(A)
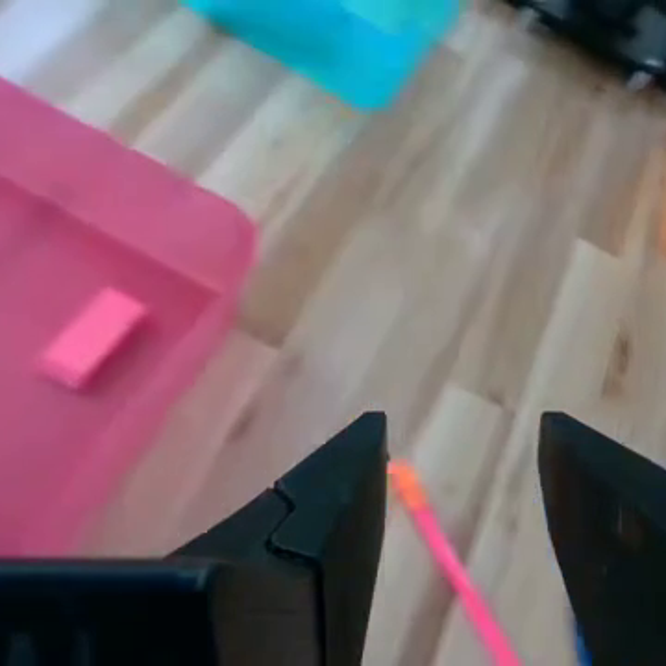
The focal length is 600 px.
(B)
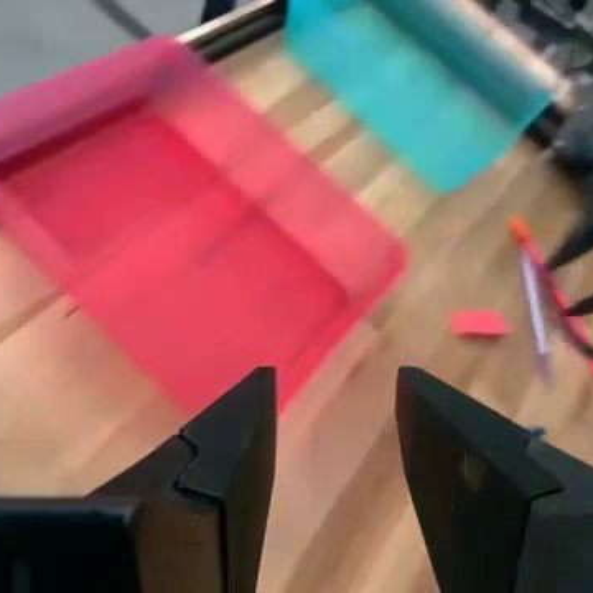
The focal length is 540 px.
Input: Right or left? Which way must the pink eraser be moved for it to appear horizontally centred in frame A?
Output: Right
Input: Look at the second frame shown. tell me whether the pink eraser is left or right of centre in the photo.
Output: Right
